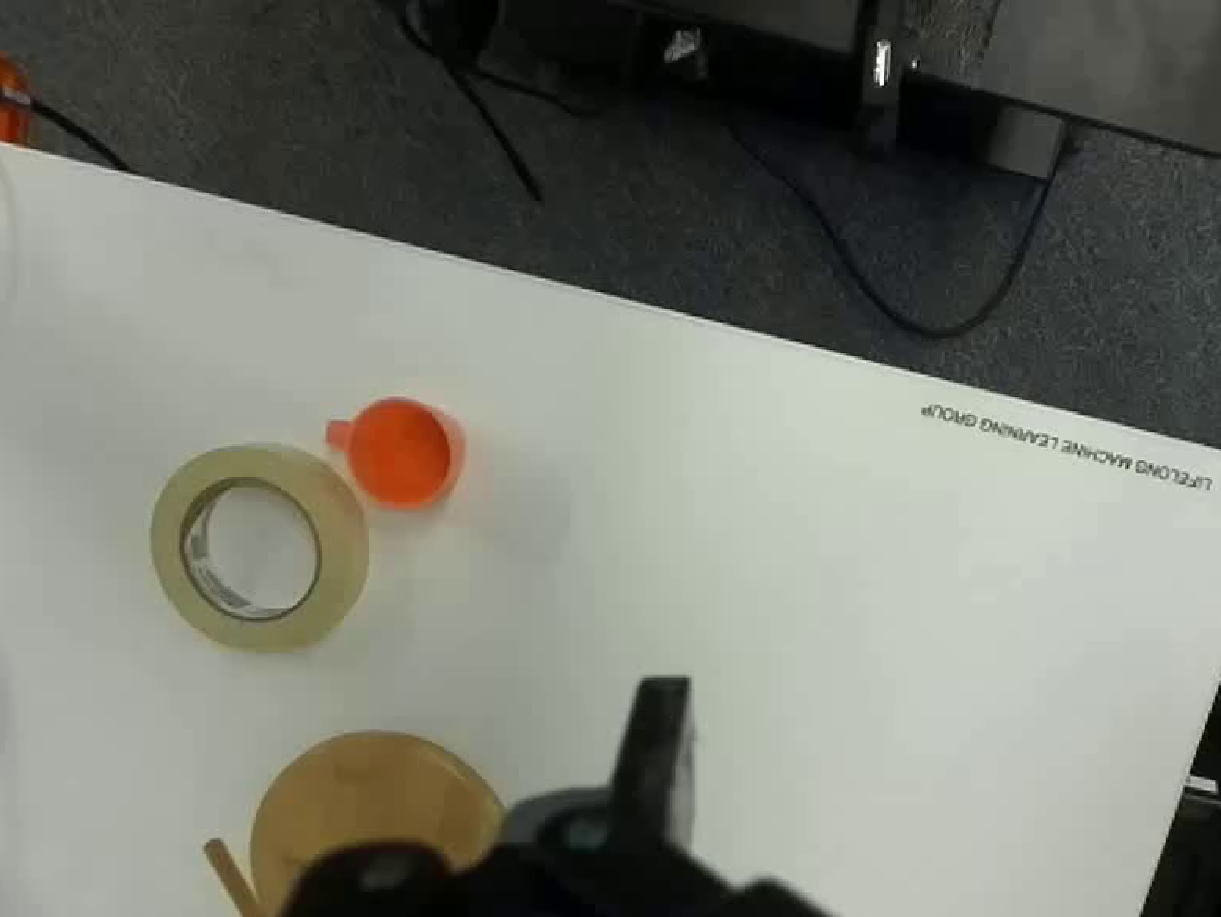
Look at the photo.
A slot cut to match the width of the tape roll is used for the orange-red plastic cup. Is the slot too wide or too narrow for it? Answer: Too wide
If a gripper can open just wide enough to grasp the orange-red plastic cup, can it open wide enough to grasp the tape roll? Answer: No
